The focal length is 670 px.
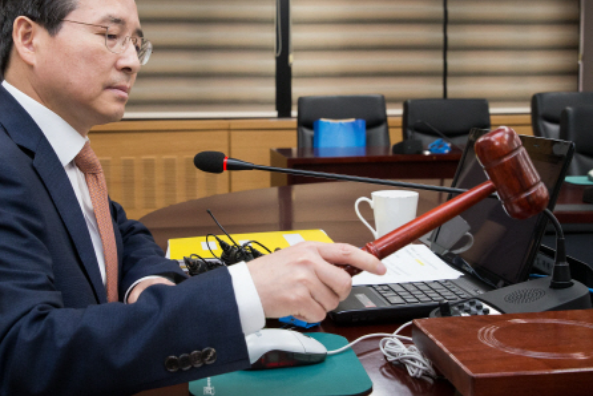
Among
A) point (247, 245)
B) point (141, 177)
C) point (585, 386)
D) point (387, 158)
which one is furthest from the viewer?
point (141, 177)

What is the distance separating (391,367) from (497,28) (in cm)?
501

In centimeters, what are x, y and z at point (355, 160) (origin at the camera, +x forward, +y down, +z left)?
(353, -20, -31)

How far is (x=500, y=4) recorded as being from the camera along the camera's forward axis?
5358 millimetres

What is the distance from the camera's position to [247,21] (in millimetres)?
5135

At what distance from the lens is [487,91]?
5.46m

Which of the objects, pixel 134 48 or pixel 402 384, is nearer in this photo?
pixel 402 384

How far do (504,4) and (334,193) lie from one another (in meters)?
3.67

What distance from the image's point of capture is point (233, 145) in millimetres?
4936

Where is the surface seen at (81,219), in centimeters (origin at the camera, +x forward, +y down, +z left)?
(91, 3, 29)

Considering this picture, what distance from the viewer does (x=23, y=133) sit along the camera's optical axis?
0.90 metres

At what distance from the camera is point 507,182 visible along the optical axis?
0.73 meters

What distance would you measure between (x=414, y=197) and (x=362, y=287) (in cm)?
40

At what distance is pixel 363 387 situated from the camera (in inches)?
32.0

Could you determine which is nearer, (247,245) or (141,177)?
(247,245)

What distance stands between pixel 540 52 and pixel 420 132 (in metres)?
1.89

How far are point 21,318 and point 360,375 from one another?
1.34 feet

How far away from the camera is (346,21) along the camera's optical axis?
522 cm

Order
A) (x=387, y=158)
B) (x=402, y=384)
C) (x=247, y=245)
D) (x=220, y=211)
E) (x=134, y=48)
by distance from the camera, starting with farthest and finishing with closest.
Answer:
(x=387, y=158) > (x=220, y=211) > (x=247, y=245) > (x=134, y=48) > (x=402, y=384)

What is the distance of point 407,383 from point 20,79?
69cm

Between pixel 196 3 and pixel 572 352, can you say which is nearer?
pixel 572 352

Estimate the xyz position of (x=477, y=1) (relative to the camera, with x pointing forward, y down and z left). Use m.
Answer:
(5.33, -1.59, -1.47)

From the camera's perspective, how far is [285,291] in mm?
739
